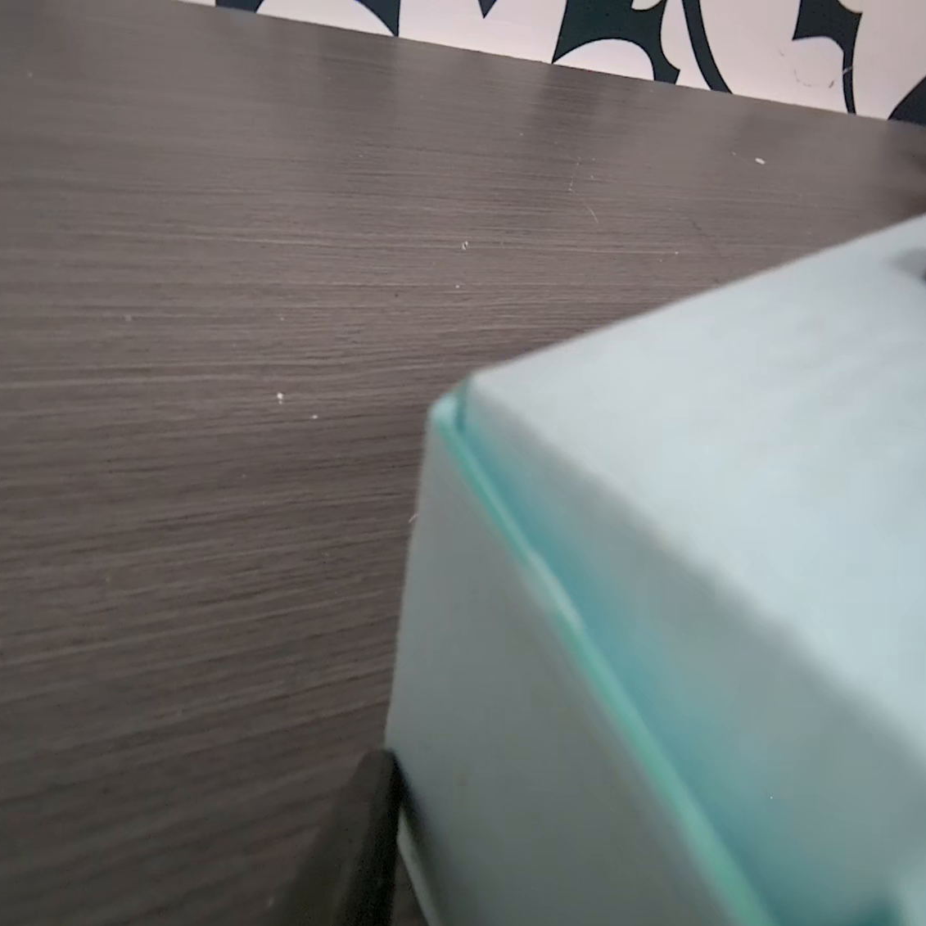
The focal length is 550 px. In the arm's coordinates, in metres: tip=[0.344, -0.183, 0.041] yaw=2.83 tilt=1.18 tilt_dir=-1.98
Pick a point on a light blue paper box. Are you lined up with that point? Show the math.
Light blue paper box: pixel (575, 868)
Where the gripper would land if lowered straight down: (468, 785)
Gap right in the image ≈ -0.001 m
Gap up in the image ≈ -0.016 m
Image right, in the arm's axes = (cos(yaw), sin(yaw)) = (cos(2.83), sin(2.83)) = (-0.952, 0.307)
Image up, in the arm's axes = (-sin(yaw), cos(yaw)) = (-0.307, -0.952)
Move = gap right × image right + gap up × image up = -0.001 × (-0.952, 0.307) + (-0.016) × (-0.307, -0.952) = (0.006, 0.015) m
Target = tip + move = (0.344, -0.183) + (0.006, 0.015) = (0.350, -0.168) m
Length of the move = √(0.006² + 0.015²) = 0.016 m
Lined up (within 0.02 m)? 0.016 < 0.02, so yes
